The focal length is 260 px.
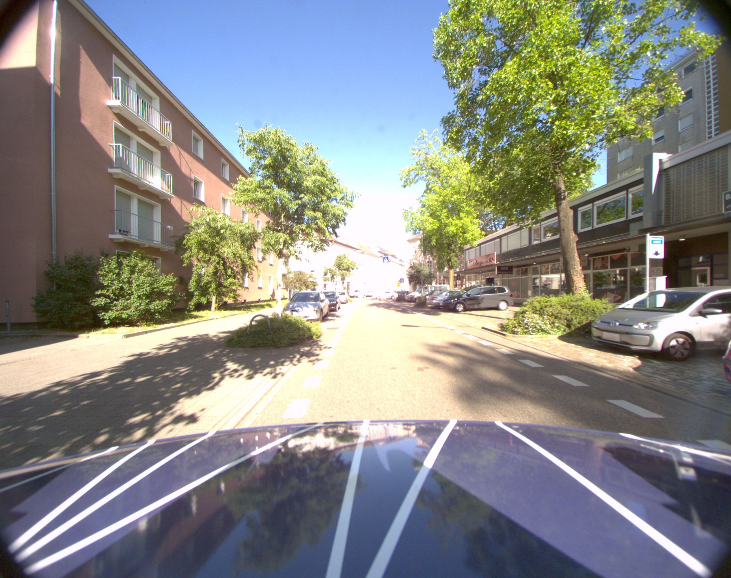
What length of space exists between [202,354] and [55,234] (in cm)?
783

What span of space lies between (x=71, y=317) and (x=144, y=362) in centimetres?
447

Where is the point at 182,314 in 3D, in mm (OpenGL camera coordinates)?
(-10196, -1251, -14166)

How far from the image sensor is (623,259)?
1376 centimetres

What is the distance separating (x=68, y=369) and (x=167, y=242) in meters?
10.7

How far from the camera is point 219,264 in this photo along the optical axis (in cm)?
1368

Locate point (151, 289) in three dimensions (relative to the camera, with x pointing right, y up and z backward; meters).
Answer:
(-7.93, 0.09, -9.46)

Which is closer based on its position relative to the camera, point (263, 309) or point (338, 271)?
point (263, 309)

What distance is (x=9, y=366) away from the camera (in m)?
5.63

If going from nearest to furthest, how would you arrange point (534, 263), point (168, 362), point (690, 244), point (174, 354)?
1. point (168, 362)
2. point (174, 354)
3. point (690, 244)
4. point (534, 263)

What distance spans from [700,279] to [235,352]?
1998cm

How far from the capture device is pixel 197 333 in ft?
31.2

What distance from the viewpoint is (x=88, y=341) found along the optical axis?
776 cm

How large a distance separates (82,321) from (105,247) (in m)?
3.70

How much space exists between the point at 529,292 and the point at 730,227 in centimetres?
1339

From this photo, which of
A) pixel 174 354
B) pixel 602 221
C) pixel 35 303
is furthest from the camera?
pixel 602 221

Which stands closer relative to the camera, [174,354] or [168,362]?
[168,362]

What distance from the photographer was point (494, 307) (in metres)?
16.9

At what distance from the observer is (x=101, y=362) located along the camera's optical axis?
5888 mm

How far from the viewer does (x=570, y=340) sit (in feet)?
25.6

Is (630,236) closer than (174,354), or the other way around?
(174,354)

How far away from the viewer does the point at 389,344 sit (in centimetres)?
770

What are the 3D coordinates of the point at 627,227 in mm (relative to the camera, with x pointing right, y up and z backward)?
(13833, 3428, -13654)
